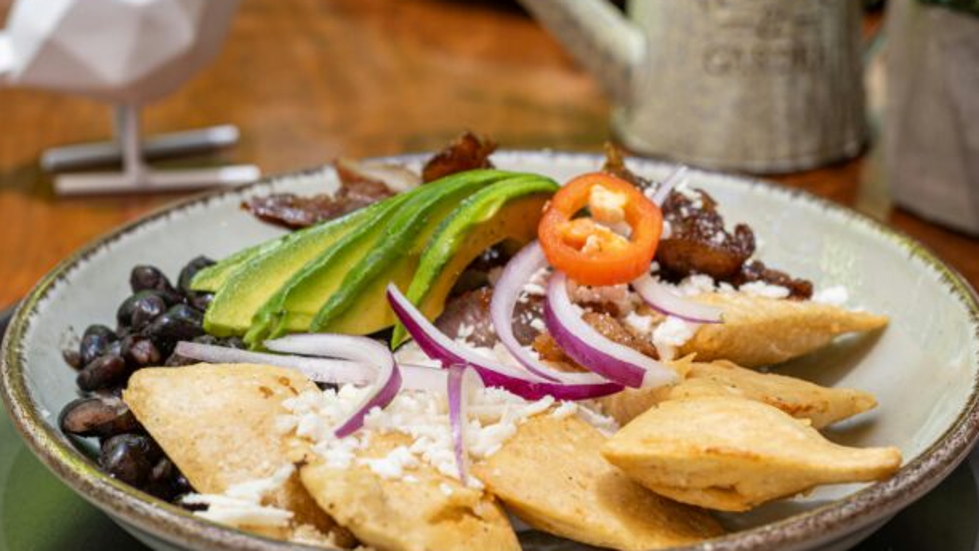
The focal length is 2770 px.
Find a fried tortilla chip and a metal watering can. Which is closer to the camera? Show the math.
Fried tortilla chip: at (736, 452), depth ~ 59.8 cm
Metal watering can: at (686, 13), depth ~ 91.6 cm
Comparison: 59.8 < 91.6
Closer to the camera: fried tortilla chip
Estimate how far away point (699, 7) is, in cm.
91.3
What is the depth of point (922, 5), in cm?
86.1
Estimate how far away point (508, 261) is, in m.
0.712
